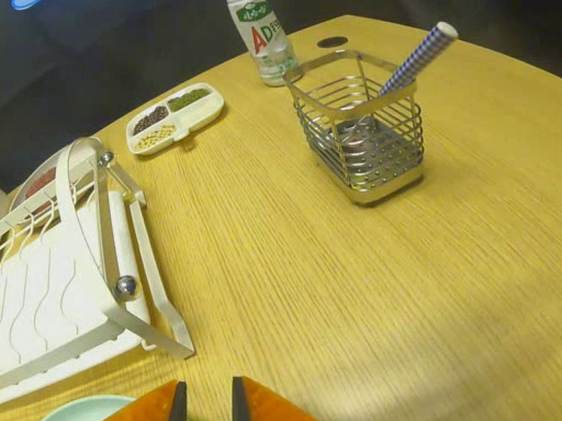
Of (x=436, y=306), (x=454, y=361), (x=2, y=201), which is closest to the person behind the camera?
(x=454, y=361)

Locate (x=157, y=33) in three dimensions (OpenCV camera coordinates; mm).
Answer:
(-249, -462, 677)

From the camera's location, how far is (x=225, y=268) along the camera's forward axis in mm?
268

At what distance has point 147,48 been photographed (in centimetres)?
68.7

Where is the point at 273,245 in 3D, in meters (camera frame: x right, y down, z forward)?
(-0.005, 0.030, 0.270)

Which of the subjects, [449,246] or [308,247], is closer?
[449,246]

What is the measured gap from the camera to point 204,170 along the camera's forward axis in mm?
392

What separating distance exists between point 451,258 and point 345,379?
0.352 feet

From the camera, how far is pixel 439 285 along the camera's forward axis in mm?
198

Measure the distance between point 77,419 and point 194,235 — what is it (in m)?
0.203

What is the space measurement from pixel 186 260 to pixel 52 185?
0.214 m

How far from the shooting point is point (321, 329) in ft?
0.665

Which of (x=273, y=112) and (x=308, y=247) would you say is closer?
(x=308, y=247)

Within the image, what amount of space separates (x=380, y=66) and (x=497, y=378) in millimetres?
235

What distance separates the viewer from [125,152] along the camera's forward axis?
1.697 ft

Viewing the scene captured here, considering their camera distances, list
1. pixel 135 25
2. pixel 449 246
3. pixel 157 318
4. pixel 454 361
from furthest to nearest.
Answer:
pixel 135 25 > pixel 157 318 > pixel 449 246 > pixel 454 361

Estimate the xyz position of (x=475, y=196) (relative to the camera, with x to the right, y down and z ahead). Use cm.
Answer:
(14.4, -1.5, 23.7)

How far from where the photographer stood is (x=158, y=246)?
319 millimetres

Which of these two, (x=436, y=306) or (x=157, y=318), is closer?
(x=436, y=306)

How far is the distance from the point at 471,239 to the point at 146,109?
60.6cm

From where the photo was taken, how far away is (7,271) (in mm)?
366

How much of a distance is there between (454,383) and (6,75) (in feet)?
2.937

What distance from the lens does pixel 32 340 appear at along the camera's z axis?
0.262m
